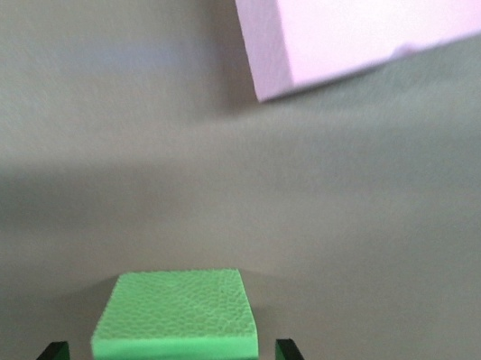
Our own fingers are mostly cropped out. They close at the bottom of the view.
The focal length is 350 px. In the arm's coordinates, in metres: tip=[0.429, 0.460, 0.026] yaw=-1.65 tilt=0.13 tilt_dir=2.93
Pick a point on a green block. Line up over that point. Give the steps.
Green block: at (175, 352)
Where the gripper would land: (174, 345)
Error right in the picture ~ 0.003 m
Error up in the picture ~ 0.021 m
Picture right, in the arm's axes = (cos(yaw), sin(yaw)) = (cos(-1.65), sin(-1.65)) = (-0.079, -0.997)
Picture up, in the arm's axes = (-sin(yaw), cos(yaw)) = (0.997, -0.079)
Move = error right * picture right + error up * picture up = 0.003 * (-0.079, -0.997) + 0.021 * (0.997, -0.079) = (0.021, -0.005) m
New position = tip + move = (0.429, 0.460) + (0.021, -0.005) = (0.450, 0.455) m
Length of the move = sqrt(0.021**2 + (-0.005)**2) = 0.022 m
Lined up already (within 0.02 m)? 0.022 >= 0.02, so no
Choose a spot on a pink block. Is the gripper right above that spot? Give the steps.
Pink block: at (304, 44)
Where the gripper would land: (174, 345)
Error right in the picture ~ 0.043 m
Error up in the picture ~ 0.122 m
Picture right, in the arm's axes = (cos(yaw), sin(yaw)) = (cos(-1.65), sin(-1.65)) = (-0.079, -0.997)
Picture up, in the arm's axes = (-sin(yaw), cos(yaw)) = (0.997, -0.079)
Move = error right * picture right + error up * picture up = 0.043 * (-0.079, -0.997) + 0.122 * (0.997, -0.079) = (0.118, -0.053) m
New position = tip + move = (0.429, 0.460) + (0.118, -0.053) = (0.547, 0.407) m
Length of the move = sqrt(0.118**2 + (-0.053)**2) = 0.129 m
Lined up (within 0.02 m)? 0.129 >= 0.02, so no
